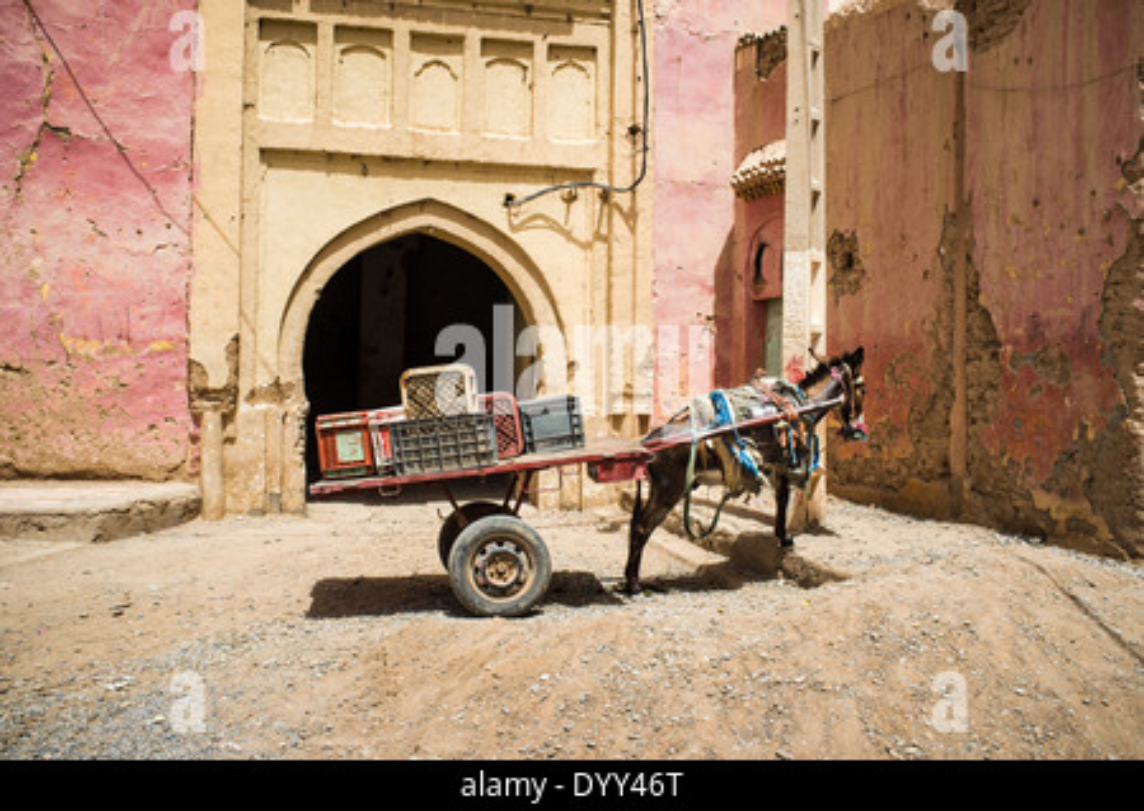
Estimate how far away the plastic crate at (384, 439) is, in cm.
445.7
